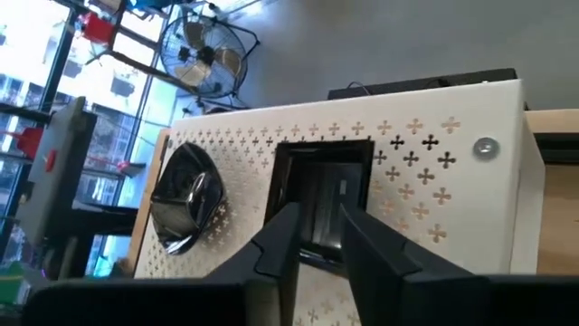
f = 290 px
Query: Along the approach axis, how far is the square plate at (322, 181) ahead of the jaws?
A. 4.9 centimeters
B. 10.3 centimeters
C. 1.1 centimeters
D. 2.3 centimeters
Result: A
